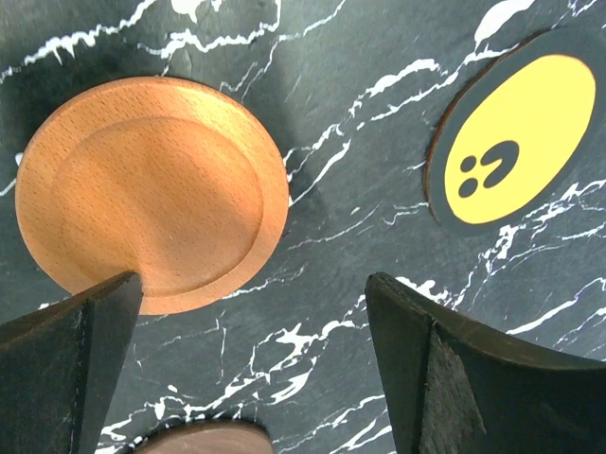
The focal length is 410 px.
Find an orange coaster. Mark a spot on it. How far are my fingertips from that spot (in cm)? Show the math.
Where the fingertips would meet: at (249, 279), depth: about 14.9 cm
Orange coaster: at (153, 189), depth: about 13.5 cm
Ahead = object depth - fingertip depth = 13.5 - 14.9 = -1.4 cm
Right of the fingertips: about -3.1 cm
Down from the fingertips: about -3.1 cm
Straight-line distance = sqrt(ahead^2 + right^2 + down^2) = sqrt((-1.4)^2 + (-3.1)^2 + (-3.1)^2) = 4.6 cm
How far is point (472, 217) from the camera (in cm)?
18.9
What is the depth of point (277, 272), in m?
0.177
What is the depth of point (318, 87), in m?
0.138
